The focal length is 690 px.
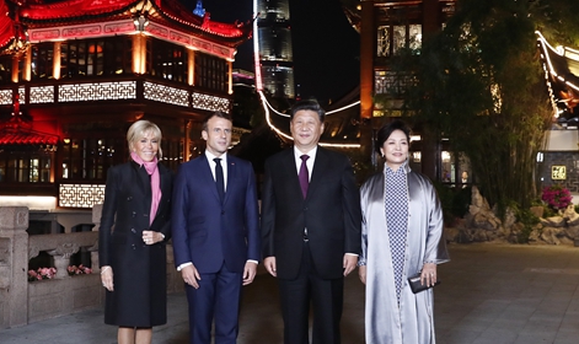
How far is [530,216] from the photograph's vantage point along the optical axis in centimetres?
1758

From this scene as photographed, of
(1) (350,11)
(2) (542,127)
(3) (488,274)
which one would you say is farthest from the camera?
(1) (350,11)

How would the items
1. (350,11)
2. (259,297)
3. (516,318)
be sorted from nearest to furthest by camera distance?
(516,318)
(259,297)
(350,11)

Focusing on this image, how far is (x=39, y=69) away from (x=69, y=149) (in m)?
2.72

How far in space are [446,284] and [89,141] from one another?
14.4 m

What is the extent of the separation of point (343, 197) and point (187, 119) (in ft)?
61.3

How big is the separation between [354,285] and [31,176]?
51.0 feet

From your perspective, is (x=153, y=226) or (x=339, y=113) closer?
(x=153, y=226)

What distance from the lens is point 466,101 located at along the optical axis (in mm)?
17772

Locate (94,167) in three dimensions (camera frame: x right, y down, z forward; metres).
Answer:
(-6.04, -0.13, 21.18)

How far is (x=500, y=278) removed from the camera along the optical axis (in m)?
10.7

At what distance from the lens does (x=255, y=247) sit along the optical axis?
421 centimetres

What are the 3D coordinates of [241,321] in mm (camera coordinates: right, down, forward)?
(-497, 1549, 7115)

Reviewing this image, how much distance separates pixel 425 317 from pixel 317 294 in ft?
2.21

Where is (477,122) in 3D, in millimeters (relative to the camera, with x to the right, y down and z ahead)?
(4838, -1277, 18034)

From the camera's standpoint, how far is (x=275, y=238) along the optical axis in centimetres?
417

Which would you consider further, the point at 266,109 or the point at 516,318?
the point at 266,109

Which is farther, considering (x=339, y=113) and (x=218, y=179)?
(x=339, y=113)

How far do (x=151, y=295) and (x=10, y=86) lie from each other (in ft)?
68.3

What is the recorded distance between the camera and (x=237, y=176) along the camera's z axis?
4223 mm

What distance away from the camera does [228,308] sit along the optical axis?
163 inches

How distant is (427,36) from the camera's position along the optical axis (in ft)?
64.1

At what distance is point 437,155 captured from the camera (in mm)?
22529
